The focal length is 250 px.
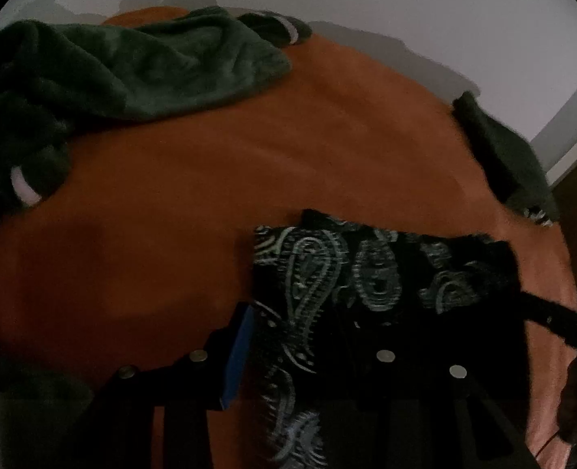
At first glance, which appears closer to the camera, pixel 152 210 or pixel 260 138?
pixel 152 210

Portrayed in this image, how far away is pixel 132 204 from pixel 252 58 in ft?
0.79

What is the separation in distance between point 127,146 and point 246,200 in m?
0.14

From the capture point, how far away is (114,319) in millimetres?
140

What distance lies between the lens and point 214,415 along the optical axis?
0.13 m

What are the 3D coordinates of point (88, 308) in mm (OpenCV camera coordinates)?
(-150, 54, 136)

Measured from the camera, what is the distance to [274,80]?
304 mm

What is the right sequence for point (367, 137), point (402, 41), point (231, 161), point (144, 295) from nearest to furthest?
point (144, 295)
point (231, 161)
point (367, 137)
point (402, 41)

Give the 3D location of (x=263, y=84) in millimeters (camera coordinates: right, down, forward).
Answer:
(-33, -196, 284)

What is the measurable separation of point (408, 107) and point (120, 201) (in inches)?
20.03

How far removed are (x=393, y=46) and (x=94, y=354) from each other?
91.2 centimetres

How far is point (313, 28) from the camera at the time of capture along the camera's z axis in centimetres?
56.5

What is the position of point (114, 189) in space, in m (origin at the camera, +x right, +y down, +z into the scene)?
(-0.158, -0.042, 0.186)

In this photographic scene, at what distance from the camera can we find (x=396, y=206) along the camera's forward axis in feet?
0.87

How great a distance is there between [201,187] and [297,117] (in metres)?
0.16

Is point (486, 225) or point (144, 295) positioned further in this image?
point (486, 225)

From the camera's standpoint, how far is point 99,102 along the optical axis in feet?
0.54

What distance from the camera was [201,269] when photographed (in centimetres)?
17.7

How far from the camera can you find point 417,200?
0.28 meters

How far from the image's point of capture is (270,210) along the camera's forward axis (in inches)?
8.56

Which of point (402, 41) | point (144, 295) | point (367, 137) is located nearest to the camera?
point (144, 295)

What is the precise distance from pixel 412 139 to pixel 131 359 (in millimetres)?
454

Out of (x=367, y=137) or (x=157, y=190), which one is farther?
(x=367, y=137)
